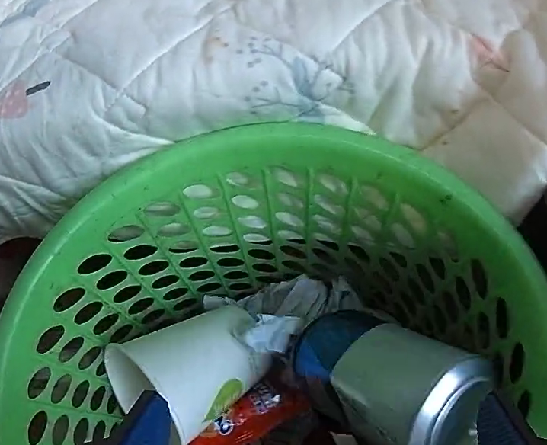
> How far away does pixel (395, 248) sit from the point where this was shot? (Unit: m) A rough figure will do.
The camera sees pixel (395, 248) at a depth of 0.26 m.
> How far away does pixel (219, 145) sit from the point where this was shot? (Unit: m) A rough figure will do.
The camera sees pixel (219, 145) at a depth of 0.23 m.
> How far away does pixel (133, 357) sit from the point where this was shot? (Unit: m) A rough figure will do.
The camera sees pixel (133, 357) at a depth of 0.25 m.
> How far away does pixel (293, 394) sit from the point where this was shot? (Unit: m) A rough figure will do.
The camera sees pixel (293, 394) at a depth of 0.27 m.
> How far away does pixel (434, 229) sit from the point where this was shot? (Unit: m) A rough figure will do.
The camera sees pixel (434, 229) at a depth of 0.23 m.
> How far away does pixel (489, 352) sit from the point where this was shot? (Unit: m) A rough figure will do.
The camera sees pixel (489, 352) at a depth of 0.22 m.
